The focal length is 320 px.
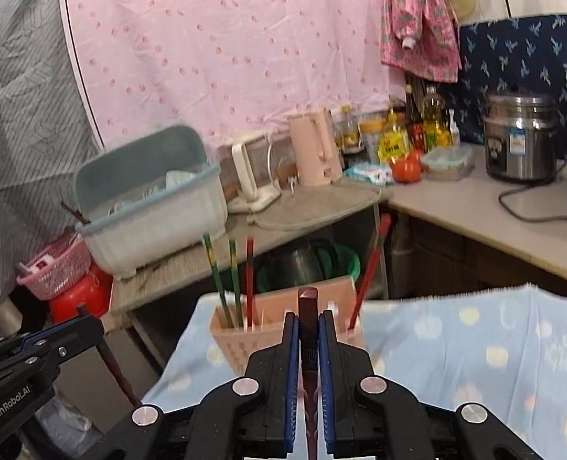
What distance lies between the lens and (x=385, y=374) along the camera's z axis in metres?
0.408

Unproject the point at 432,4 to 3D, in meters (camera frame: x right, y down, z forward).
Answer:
(0.534, -0.856, 0.907)

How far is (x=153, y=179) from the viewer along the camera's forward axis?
3.047ft

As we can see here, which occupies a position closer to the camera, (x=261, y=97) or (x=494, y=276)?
(x=494, y=276)

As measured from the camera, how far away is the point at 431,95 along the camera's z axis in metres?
0.990

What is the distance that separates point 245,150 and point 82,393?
0.871m

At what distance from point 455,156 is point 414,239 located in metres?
0.305

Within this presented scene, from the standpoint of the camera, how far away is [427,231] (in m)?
0.942

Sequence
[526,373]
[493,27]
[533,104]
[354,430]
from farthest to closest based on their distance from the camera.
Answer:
1. [493,27]
2. [533,104]
3. [526,373]
4. [354,430]

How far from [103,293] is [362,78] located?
3.952ft

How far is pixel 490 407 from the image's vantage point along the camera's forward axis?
29.5 centimetres

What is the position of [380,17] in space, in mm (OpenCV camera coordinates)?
(374, -879, 1081)

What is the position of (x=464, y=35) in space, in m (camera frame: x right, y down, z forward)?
(0.668, -0.757, 0.933)

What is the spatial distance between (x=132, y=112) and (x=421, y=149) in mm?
1010

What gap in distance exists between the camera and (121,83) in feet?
2.756

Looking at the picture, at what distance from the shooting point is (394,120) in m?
1.042

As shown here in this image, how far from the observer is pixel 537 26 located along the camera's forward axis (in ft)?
2.117

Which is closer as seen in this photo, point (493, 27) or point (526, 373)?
point (526, 373)

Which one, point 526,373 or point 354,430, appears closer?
point 354,430

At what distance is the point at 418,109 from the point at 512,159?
1.577 ft

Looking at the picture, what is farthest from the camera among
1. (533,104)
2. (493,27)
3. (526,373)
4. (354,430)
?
(493,27)

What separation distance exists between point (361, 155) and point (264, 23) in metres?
0.597

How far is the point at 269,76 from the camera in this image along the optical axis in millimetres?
1021
